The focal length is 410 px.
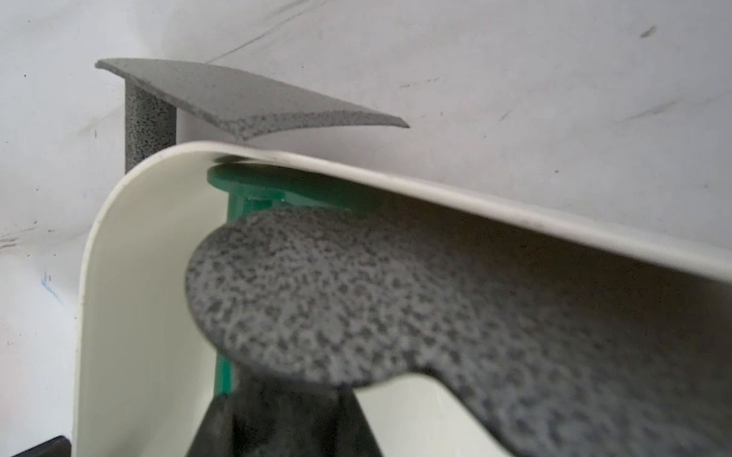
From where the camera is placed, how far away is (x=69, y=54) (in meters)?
0.200

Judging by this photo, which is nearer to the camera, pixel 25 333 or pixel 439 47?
pixel 439 47

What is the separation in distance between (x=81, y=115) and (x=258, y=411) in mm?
215

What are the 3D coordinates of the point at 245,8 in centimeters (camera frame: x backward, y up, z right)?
(-16.7, 9.1, -5.4)

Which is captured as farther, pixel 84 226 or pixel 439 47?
pixel 84 226

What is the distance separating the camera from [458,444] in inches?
6.87

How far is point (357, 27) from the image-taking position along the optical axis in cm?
15.7

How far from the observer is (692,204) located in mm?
143

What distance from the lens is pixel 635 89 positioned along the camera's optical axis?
0.140 meters

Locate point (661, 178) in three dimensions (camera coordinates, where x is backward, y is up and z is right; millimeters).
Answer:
(-143, 15, 87)

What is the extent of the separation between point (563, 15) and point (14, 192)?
313 mm

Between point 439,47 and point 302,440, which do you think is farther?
point 439,47

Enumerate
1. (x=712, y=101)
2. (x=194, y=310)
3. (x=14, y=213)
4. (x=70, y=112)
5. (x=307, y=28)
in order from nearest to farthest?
(x=194, y=310)
(x=712, y=101)
(x=307, y=28)
(x=70, y=112)
(x=14, y=213)

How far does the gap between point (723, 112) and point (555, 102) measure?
0.133 ft

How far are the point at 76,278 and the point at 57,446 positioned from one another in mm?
108

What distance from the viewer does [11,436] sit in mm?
274

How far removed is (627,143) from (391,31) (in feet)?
0.273

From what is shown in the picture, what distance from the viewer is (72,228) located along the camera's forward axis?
222 mm

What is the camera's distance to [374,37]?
156 mm

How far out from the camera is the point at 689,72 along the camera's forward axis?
0.136 m

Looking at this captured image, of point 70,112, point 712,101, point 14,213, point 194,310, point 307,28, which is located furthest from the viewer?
point 14,213

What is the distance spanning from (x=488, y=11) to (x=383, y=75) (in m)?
0.040

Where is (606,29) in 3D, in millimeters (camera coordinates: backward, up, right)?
(-139, 58, 73)
